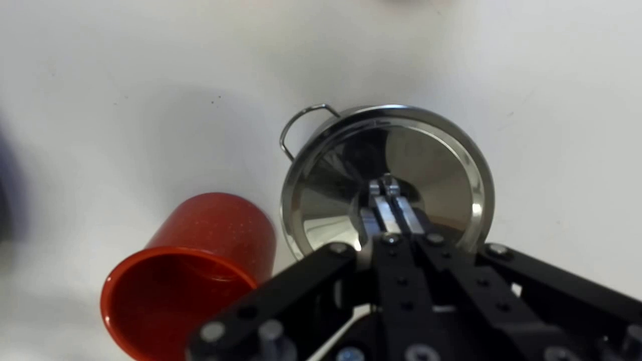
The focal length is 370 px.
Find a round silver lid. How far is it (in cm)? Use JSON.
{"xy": [399, 141], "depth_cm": 18.0}
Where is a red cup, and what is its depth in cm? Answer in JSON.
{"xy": [157, 287], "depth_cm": 24.5}
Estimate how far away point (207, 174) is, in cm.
25.1
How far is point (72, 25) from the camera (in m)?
0.21
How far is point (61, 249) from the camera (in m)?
0.28
